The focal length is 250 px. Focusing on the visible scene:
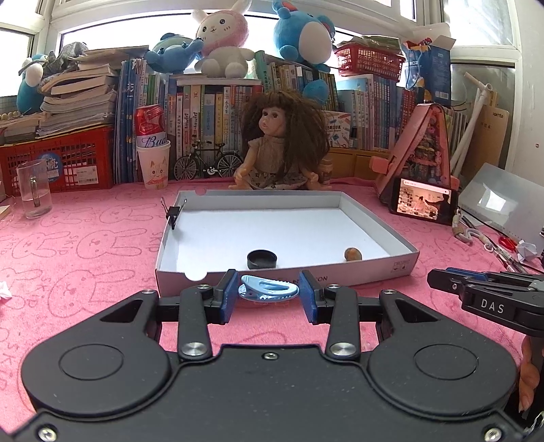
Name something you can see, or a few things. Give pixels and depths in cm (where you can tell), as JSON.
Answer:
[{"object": "phone", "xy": [423, 204], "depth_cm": 47.3}, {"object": "white cardboard tray", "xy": [340, 277], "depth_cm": 25.7}, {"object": "black round cap", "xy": [262, 259], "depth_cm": 29.2}, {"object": "light blue clip", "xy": [269, 288], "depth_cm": 14.8}, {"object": "glass mug", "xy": [34, 194]}, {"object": "doll", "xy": [279, 146], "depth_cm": 53.7}]

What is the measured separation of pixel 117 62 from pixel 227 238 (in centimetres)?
51.2

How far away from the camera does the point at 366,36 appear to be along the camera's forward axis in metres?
0.503

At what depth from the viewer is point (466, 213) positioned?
48.7 centimetres

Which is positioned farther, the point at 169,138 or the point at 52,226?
the point at 169,138

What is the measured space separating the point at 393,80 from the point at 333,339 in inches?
32.76

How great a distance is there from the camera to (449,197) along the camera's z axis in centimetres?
45.9

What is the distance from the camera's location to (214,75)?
0.563 meters

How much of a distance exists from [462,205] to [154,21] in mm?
1083

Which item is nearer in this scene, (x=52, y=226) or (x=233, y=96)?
(x=52, y=226)

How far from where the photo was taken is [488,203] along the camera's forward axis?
50.5 cm

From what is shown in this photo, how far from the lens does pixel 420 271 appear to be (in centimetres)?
30.1

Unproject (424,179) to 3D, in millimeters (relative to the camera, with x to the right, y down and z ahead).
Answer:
(352, -80, 499)

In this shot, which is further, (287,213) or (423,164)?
(423,164)

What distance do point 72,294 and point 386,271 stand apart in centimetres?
35.7

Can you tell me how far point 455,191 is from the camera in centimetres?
45.5

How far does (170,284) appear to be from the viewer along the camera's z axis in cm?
21.5

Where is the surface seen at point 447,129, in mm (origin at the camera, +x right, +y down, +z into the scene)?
(591, -284, 659)
